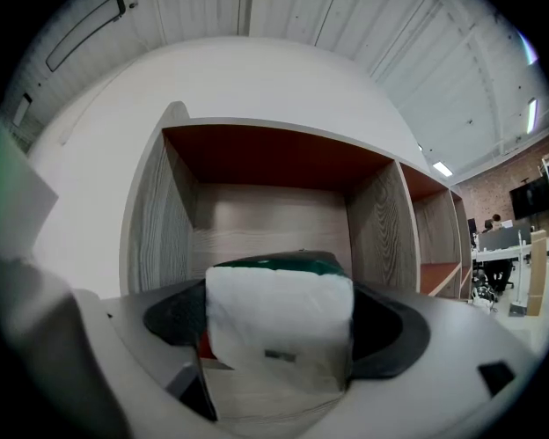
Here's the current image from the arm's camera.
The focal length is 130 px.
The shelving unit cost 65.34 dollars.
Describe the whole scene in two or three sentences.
A wide-angle view shows a gripper holding a white and dark green item in front of a shelving unit with wood-grain sides and reddish-brown surfaces. Behind the unit is a plain white wall under a pale panelled ceiling. On the right, part of an office is visible, with a brick wall, a dark screen and desks.
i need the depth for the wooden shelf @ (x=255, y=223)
approx. 22.7 centimeters
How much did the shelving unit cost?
The shelving unit cost 65.34 dollars.
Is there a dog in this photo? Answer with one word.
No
